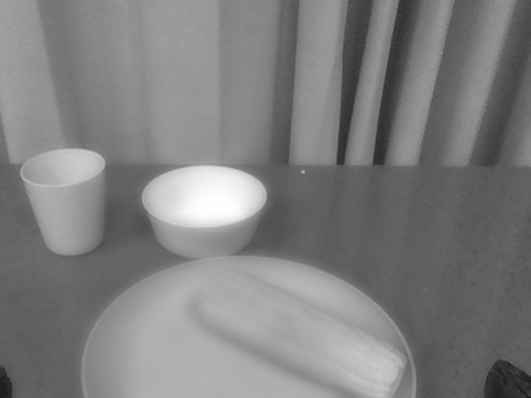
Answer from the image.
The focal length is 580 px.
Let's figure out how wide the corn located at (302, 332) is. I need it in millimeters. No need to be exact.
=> 49
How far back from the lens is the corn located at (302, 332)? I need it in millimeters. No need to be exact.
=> 388
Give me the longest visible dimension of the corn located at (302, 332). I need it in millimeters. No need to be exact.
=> 155
